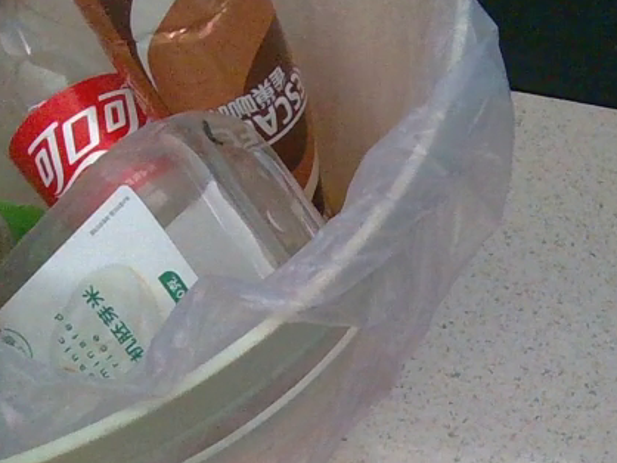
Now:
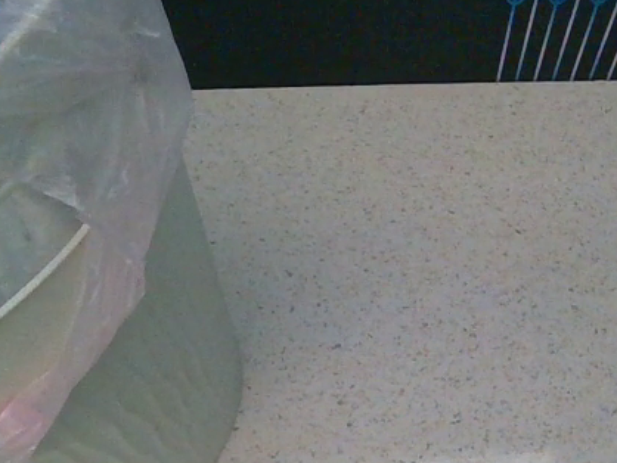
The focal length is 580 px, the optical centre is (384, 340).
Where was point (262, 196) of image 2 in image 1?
hidden
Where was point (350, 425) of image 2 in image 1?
[456, 459]
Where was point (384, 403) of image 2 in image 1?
[493, 444]
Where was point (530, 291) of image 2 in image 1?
out of view
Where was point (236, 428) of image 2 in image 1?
[345, 437]
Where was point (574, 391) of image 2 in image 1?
out of view
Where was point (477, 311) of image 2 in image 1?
[601, 368]
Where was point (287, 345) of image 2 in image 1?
[406, 362]
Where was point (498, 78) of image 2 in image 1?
out of view
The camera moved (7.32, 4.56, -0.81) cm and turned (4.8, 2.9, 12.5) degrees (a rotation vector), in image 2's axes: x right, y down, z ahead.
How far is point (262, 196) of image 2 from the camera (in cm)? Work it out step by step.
Match in image 1: hidden, so can't triangulate
Depth by eye ≈ 49.0 cm
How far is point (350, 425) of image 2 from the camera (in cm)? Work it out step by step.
Match in image 1: (456, 459)
Lens distortion: small
Without the rotation = (456, 459) rotated by (-4.8, -2.9, -12.5) degrees = (457, 494)
Shift in x = 457 − 350 = 107 px
Pixels from centre = 457 − 384 = 73 px
Depth = (focal length × move right − pixels from centre × move ahead) / shift = (580 × 7.32 − 73 × (-0.81)) / 107 = (4245.6 − (-59.13)) / 107 = 4304.73 / 107 = 40.2 cm
